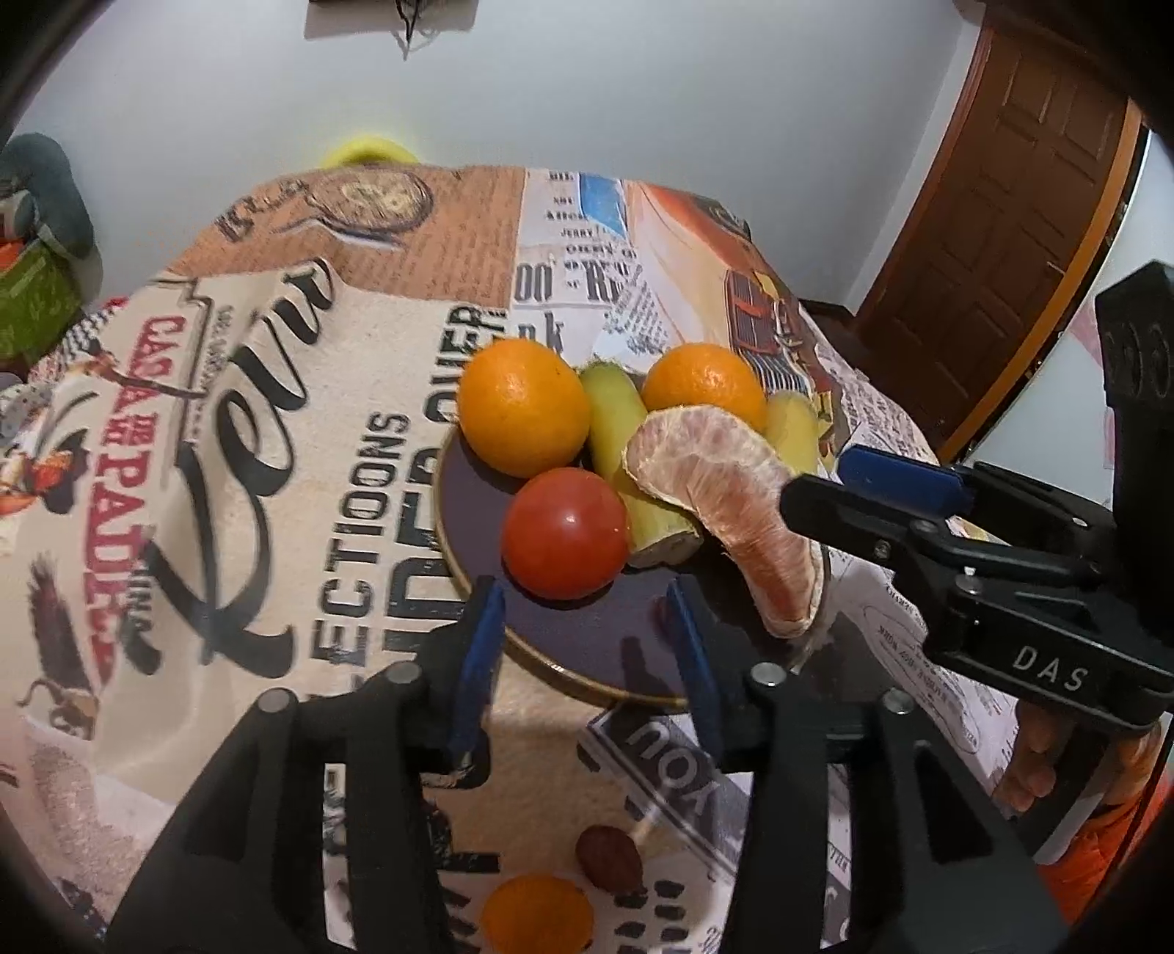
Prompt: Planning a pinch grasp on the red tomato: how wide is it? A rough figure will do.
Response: Maybe 4 cm.

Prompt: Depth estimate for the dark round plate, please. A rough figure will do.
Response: The depth is 16 cm.

